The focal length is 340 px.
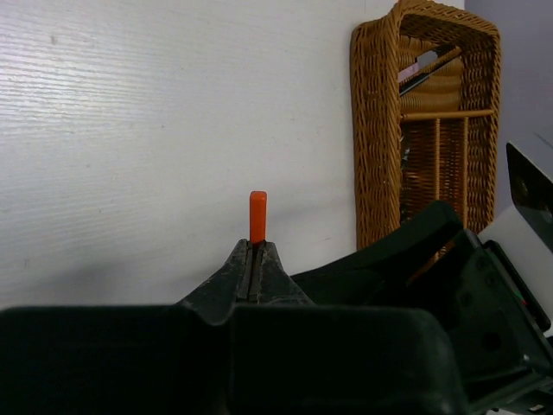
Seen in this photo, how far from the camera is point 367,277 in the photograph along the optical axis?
0.185m

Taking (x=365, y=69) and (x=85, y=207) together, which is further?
(x=365, y=69)

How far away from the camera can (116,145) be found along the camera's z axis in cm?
25.5

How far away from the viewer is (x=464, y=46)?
0.525 meters

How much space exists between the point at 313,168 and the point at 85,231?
23.9 cm

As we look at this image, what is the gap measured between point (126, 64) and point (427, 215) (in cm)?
23.4

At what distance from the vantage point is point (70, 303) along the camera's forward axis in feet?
0.818

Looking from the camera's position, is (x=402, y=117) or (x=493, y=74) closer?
(x=402, y=117)

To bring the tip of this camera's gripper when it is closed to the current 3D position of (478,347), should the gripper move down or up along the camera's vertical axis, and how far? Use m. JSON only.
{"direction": "down", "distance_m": 0.036}

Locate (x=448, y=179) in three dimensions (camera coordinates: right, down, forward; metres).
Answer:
(0.273, -0.048, 0.514)

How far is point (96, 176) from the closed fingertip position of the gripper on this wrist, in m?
0.164

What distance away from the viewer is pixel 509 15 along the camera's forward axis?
0.562 m

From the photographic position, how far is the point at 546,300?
0.137 metres

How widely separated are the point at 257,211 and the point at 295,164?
0.778ft

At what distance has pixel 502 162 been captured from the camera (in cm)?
60.6

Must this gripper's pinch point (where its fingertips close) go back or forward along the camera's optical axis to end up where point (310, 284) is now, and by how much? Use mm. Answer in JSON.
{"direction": "forward", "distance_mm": 43}

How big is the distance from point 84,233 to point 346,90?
1.044ft

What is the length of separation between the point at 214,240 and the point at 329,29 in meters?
0.264

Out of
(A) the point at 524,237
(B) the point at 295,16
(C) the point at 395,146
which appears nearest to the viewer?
(A) the point at 524,237

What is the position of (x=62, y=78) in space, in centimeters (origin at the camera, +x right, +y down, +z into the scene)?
(-14.2, -9.0, 22.9)

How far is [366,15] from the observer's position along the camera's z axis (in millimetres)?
410

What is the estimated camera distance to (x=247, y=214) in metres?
0.338

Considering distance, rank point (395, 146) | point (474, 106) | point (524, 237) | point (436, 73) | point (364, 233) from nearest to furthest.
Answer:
point (524, 237), point (395, 146), point (364, 233), point (436, 73), point (474, 106)

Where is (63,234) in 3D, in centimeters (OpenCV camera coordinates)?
(-14.8, 1.7, 24.1)

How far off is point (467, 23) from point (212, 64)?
374mm

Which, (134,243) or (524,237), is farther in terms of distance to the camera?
(134,243)

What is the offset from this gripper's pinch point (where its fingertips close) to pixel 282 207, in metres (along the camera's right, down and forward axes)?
(0.018, -0.020, 0.215)
